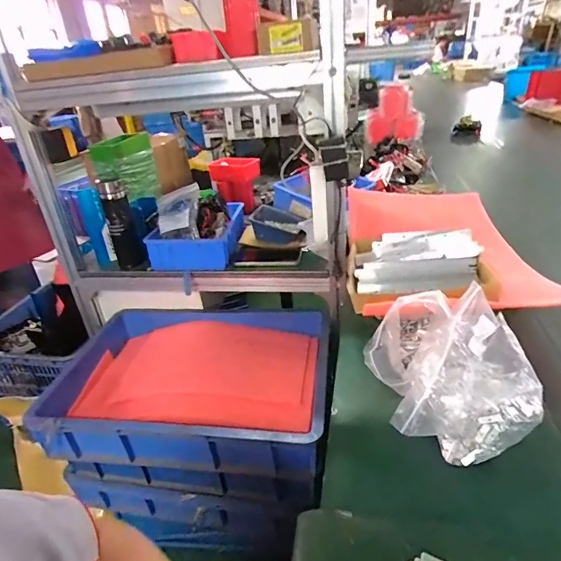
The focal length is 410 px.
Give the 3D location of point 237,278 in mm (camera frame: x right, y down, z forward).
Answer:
(-106, -5, 1006)

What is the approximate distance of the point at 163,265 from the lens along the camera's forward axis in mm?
1015

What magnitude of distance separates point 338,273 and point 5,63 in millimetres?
795

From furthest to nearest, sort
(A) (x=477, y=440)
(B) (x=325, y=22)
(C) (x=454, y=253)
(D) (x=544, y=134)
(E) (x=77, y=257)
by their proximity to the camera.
(D) (x=544, y=134), (E) (x=77, y=257), (C) (x=454, y=253), (B) (x=325, y=22), (A) (x=477, y=440)

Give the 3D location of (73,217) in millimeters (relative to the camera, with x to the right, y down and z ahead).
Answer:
(-544, -165, 1069)

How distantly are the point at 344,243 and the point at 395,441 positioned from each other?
1.620 feet

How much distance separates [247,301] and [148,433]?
1.703ft

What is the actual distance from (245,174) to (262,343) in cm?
57.3

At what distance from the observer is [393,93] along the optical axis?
214.1 centimetres

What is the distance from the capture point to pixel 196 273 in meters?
1.025

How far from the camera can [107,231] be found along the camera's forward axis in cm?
103.0

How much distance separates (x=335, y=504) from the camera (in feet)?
1.522

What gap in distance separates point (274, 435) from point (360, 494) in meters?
0.278

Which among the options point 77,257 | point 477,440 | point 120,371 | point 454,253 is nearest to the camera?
point 477,440

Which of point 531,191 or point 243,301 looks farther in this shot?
point 531,191

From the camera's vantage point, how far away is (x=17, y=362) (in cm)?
114.2

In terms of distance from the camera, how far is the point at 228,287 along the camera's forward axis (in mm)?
1034

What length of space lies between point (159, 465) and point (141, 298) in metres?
0.449

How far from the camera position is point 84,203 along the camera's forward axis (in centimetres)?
102.1

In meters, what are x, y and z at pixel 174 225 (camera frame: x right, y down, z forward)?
(-0.266, -0.139, 1.025)

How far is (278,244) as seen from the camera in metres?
1.143

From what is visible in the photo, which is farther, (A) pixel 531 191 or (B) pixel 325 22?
(A) pixel 531 191

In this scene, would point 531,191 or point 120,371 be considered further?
point 531,191
